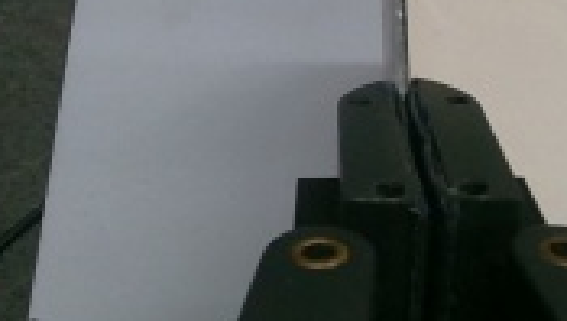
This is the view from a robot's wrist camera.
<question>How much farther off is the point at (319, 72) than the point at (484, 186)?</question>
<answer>10.2cm</answer>
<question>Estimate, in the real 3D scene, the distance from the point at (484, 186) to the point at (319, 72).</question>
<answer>10.6cm</answer>
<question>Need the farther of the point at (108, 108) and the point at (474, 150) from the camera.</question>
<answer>The point at (108, 108)</answer>
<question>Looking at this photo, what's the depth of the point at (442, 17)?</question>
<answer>17.6cm</answer>
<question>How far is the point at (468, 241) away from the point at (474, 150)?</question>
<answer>1.4cm</answer>
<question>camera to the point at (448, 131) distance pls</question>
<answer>9.1cm</answer>
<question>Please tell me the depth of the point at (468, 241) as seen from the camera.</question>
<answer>7.7cm</answer>
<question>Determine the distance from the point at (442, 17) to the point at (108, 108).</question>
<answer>8.6cm</answer>
